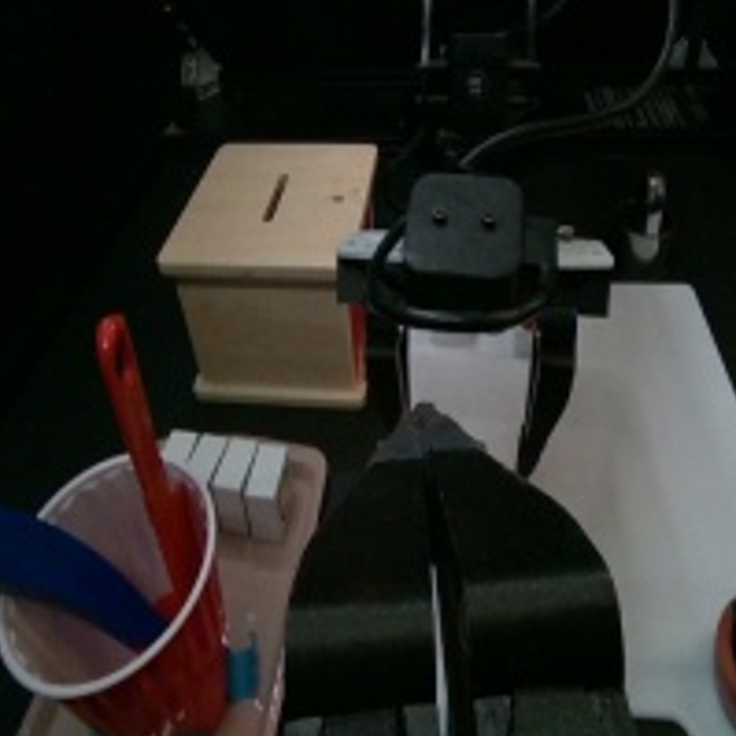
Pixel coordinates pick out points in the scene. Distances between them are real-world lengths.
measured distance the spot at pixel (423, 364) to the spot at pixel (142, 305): 30 centimetres
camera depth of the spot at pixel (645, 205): 53 centimetres
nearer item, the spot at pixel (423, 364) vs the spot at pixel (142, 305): the spot at pixel (423, 364)
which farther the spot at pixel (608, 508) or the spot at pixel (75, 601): the spot at pixel (608, 508)
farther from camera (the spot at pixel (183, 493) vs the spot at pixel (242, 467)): the spot at pixel (242, 467)
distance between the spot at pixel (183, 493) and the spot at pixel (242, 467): 10 centimetres
